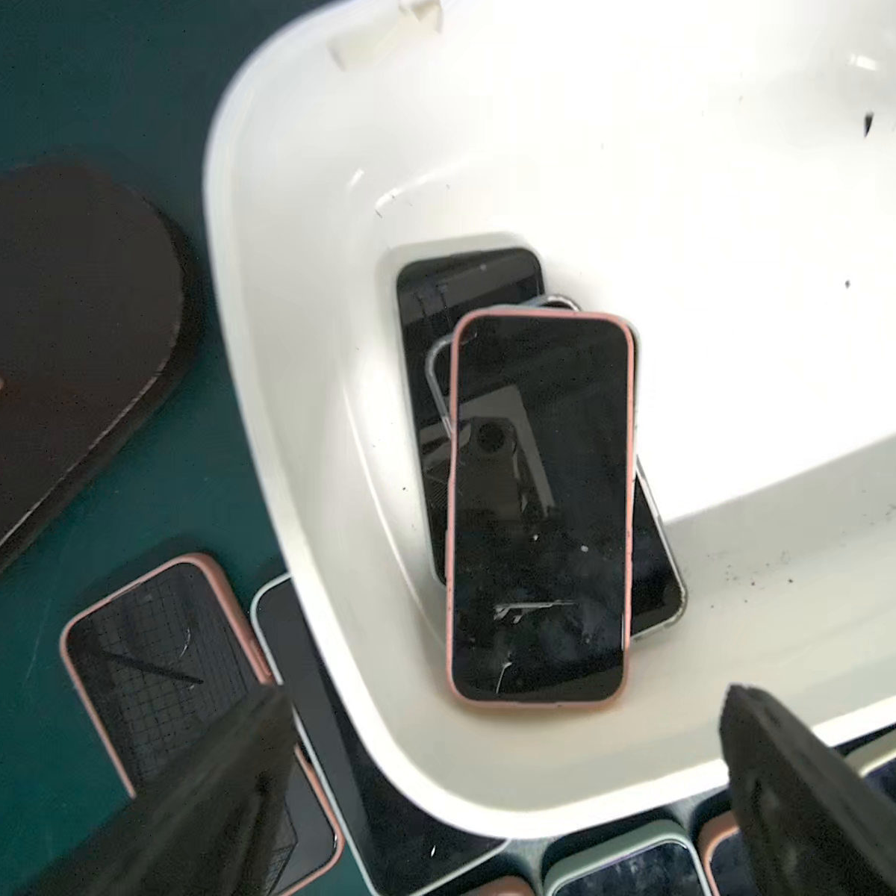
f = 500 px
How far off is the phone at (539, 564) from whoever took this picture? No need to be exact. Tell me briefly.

Roughly 20 centimeters.

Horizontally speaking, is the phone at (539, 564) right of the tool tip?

Yes.

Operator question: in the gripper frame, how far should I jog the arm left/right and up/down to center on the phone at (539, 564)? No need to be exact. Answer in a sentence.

Go 1 centimeter to the right and 5 centimeters down.

